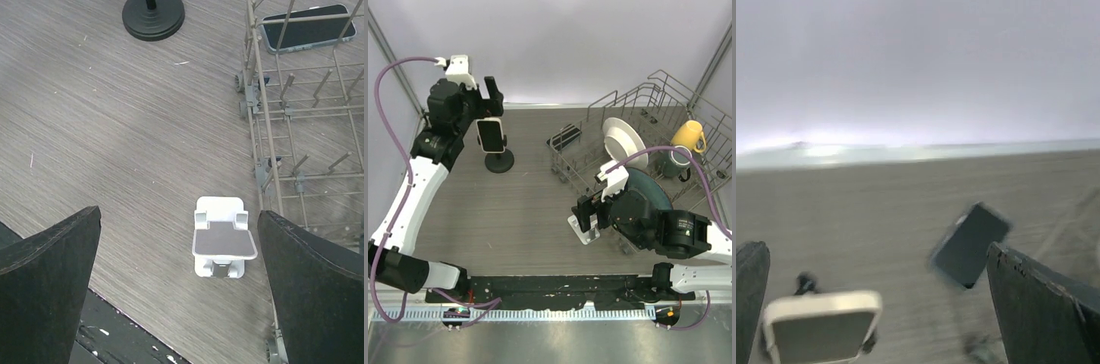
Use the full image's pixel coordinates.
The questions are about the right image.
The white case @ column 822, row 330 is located 141 mm from the end effector's fingertips.
